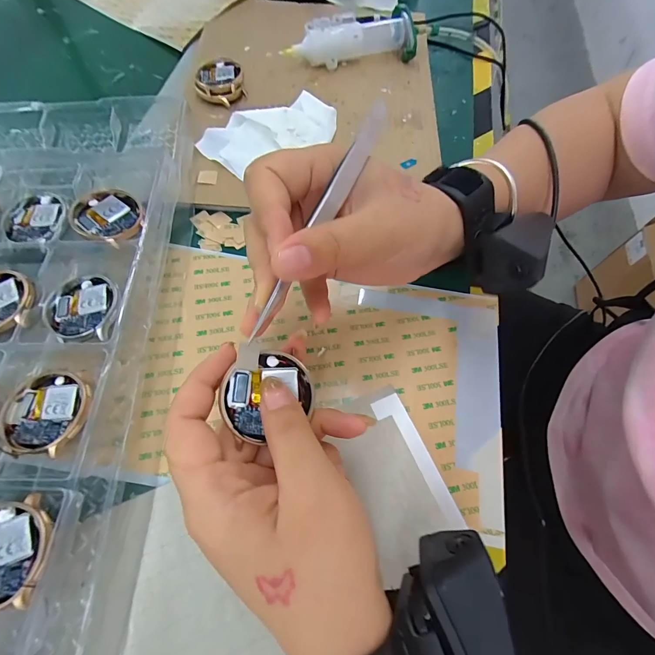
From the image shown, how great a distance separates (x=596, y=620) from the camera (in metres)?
0.332

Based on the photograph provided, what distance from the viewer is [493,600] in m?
0.131

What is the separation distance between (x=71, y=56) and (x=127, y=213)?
31.0cm

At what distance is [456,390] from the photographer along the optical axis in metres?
0.233

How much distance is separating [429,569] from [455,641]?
0.083 feet

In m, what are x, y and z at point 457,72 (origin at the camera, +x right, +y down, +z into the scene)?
(0.150, -0.293, 0.404)

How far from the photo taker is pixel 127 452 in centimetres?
21.1

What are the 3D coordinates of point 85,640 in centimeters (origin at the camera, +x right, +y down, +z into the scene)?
(-11.7, 15.2, 16.9)

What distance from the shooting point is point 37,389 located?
20.3 centimetres

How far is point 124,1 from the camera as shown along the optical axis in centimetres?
46.7

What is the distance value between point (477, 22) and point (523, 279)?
0.463 metres

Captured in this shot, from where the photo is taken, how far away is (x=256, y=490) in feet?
0.451

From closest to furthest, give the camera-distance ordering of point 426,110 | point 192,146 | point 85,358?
point 85,358 → point 192,146 → point 426,110

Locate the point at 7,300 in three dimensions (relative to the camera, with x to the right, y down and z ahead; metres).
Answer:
(-0.203, -0.017, 0.231)

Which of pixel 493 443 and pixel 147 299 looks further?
pixel 147 299

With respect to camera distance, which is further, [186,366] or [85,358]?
[186,366]

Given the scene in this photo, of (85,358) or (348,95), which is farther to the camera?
(348,95)

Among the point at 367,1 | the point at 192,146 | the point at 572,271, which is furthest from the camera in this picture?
the point at 572,271

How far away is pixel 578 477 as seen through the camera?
0.305 m

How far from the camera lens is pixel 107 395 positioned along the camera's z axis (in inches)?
8.79

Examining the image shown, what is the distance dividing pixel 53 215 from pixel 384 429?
275 millimetres

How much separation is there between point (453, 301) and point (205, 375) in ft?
0.628

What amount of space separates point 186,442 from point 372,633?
99 mm
